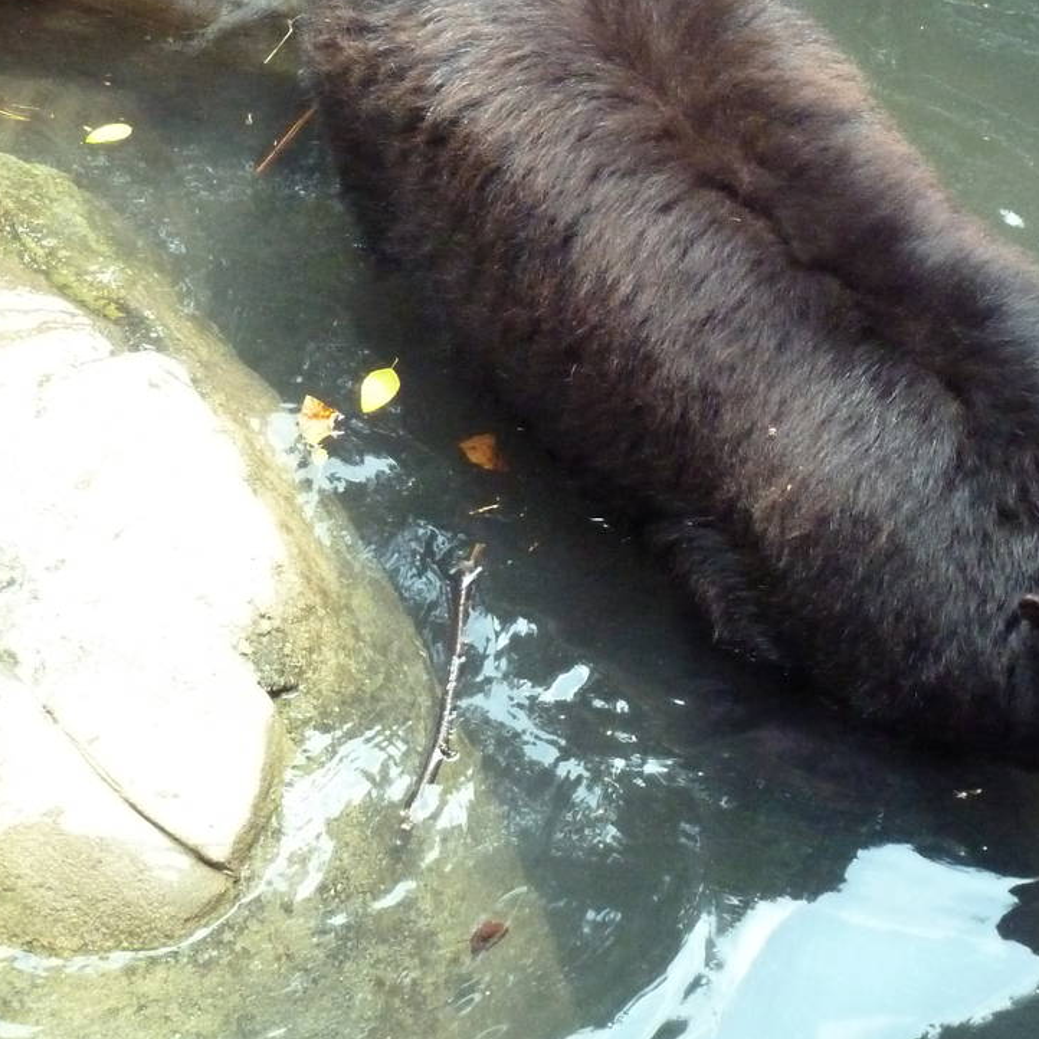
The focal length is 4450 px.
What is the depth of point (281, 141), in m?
4.870
